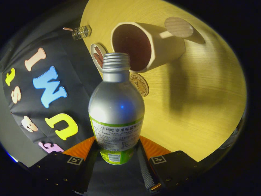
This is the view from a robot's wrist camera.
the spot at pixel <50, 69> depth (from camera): 19.5 in
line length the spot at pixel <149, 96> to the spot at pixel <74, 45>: 31.4 in
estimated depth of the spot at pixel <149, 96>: 13.4 in
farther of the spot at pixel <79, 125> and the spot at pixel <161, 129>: the spot at pixel <79, 125>
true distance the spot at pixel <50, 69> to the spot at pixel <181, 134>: 39.8 in
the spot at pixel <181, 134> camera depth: 11.2 in
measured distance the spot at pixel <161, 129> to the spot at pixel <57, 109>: 31.9 in
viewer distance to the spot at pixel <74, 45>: 21.2 in
